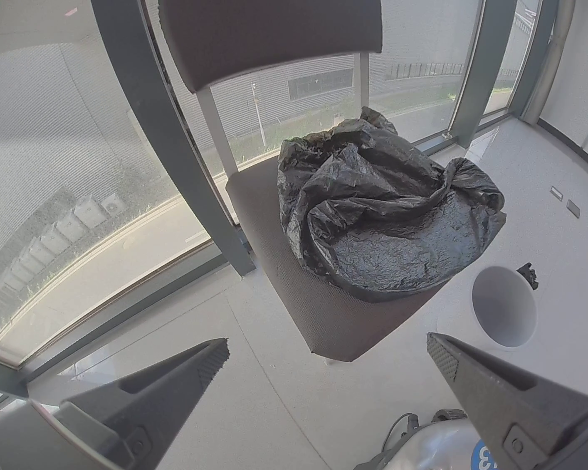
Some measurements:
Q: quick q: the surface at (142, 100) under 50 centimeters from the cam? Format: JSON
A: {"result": true}
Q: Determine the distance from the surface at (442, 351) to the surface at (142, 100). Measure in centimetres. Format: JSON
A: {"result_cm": 45.7}
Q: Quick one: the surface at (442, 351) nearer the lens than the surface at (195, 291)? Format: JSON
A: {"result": true}
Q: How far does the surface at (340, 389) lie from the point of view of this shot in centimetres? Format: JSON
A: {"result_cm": 53.1}
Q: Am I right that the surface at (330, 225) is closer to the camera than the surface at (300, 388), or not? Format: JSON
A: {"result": true}
